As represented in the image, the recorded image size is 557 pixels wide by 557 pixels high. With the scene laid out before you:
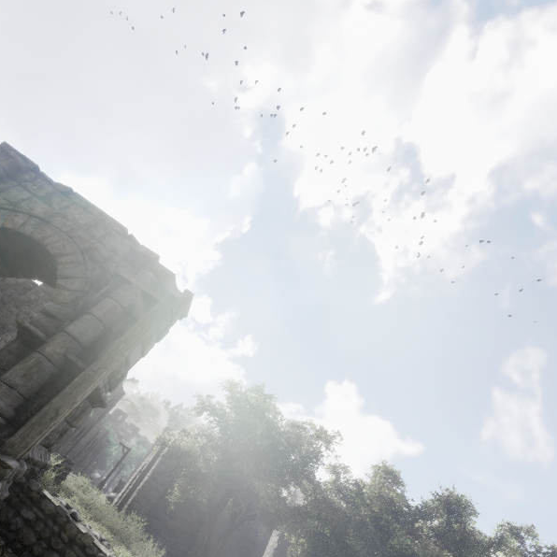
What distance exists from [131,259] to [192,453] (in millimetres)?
9944

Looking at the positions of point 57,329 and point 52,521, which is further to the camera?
point 57,329

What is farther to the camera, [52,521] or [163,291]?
[163,291]

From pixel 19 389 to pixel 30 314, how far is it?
13444 mm

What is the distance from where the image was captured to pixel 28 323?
6988 millimetres

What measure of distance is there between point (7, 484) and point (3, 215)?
23.1 feet

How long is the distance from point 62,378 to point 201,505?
60.9ft

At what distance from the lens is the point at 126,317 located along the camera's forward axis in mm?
8105

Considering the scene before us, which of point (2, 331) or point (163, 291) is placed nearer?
point (163, 291)

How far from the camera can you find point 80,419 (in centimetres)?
832

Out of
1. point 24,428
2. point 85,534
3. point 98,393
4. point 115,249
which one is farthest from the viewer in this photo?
point 115,249

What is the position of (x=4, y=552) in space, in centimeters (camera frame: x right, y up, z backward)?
(-463, -462, -521)

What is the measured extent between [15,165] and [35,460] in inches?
326

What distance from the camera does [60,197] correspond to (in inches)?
369

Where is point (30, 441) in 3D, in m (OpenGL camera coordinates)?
(-3.75, -2.46, -4.63)

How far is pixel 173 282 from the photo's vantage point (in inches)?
367

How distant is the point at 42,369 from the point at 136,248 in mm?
4076

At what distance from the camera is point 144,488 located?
63.0 feet

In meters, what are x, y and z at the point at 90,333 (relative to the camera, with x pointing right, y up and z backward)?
(-4.57, -1.32, -7.38)

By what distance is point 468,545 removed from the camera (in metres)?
10.8

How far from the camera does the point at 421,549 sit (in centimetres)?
971

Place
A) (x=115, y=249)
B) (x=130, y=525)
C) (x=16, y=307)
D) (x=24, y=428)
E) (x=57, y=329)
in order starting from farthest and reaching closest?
1. (x=16, y=307)
2. (x=130, y=525)
3. (x=115, y=249)
4. (x=57, y=329)
5. (x=24, y=428)

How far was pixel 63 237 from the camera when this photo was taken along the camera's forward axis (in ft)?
28.5
